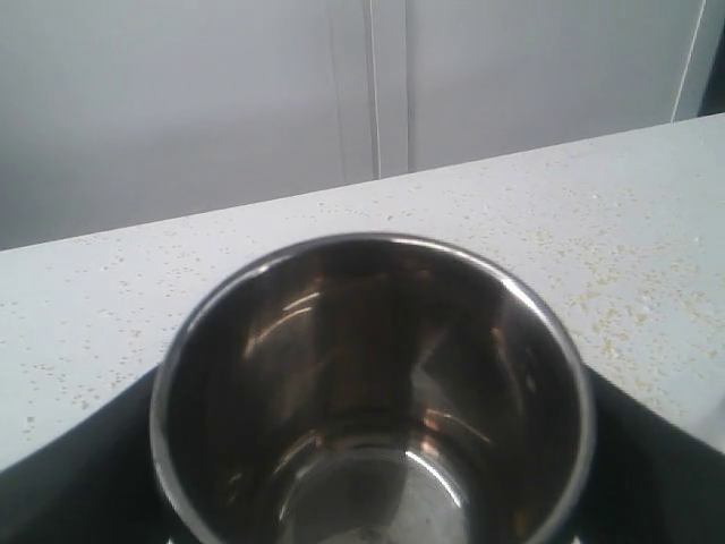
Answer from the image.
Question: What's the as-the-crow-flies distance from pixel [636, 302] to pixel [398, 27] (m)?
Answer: 0.630 meters

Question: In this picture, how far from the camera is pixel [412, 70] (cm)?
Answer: 90.1 centimeters.

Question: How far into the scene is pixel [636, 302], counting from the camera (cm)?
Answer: It's roughly 35.7 centimeters from the lens.

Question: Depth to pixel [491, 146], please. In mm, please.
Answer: The depth is 1029 millimeters.

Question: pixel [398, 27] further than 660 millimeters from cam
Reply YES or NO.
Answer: YES

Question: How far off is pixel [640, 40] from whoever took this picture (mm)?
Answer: The camera is 987 millimeters from pixel [640, 40].

